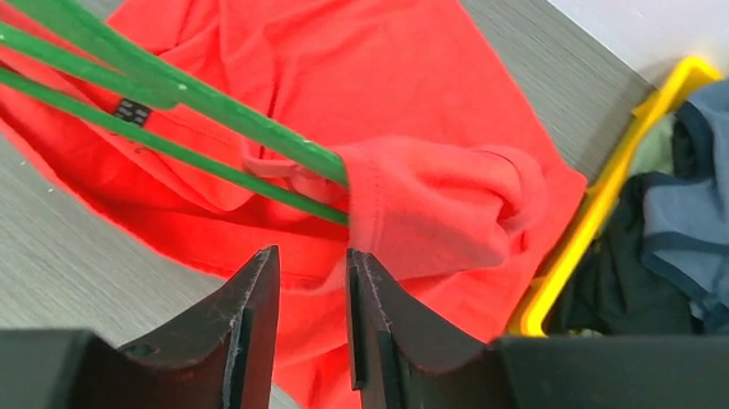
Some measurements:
The straight-line distance between the gripper tips and the red fabric @ column 303, row 6 is 42.3 cm.
